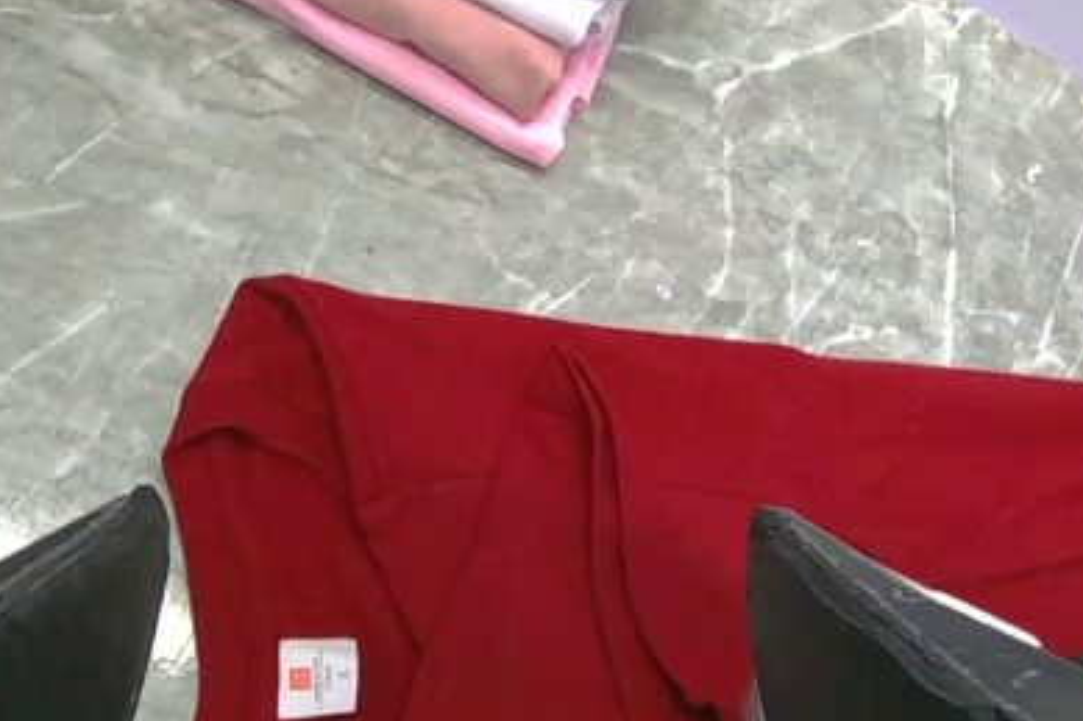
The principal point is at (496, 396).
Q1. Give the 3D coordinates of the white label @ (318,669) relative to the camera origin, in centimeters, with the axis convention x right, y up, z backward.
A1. (-5.8, -8.9, -35.6)

